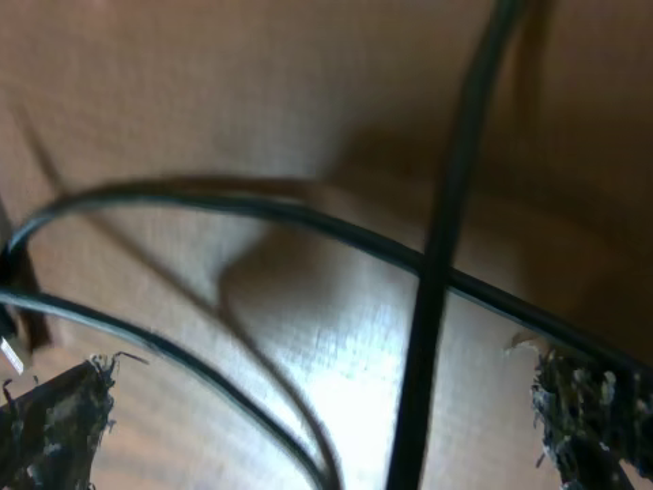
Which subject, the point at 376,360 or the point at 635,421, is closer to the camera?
the point at 635,421

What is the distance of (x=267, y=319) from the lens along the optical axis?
0.117 m

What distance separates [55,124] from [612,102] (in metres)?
0.138

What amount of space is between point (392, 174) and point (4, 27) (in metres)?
0.117

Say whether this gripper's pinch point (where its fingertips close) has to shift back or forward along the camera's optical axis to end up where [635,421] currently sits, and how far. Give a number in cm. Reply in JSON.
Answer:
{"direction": "back", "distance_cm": 2.8}

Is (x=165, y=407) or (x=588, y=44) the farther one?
(x=165, y=407)

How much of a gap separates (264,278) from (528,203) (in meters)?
0.064

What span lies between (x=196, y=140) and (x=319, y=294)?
0.164ft

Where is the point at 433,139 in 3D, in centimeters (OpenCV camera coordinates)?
(2.3, -2.2, 9.5)

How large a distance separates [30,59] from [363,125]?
0.098 m

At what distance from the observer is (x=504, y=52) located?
0.286 feet

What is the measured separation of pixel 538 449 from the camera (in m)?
0.104

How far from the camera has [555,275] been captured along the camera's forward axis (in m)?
0.094

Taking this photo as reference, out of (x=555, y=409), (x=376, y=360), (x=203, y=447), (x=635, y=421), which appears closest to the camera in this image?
(x=635, y=421)

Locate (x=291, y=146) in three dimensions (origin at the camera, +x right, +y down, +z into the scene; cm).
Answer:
(-0.8, -2.3, 10.4)

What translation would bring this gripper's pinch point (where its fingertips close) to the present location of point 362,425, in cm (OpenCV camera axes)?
(1.3, 1.3, 2.1)

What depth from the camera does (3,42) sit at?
12.2 centimetres

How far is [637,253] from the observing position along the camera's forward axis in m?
0.089

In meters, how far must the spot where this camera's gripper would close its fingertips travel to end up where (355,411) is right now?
0.025

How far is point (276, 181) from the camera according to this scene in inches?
4.22

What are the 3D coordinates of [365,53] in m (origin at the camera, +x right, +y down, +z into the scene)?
(0.008, -0.041, 0.095)

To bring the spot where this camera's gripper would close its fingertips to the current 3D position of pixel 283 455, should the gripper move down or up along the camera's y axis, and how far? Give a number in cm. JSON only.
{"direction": "down", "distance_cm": 2.6}

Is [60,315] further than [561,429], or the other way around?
[60,315]

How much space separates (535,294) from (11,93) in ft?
0.495

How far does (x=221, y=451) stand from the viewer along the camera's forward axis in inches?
5.22

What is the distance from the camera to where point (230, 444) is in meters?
0.131

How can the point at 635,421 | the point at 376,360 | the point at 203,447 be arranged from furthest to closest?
the point at 203,447 > the point at 376,360 > the point at 635,421
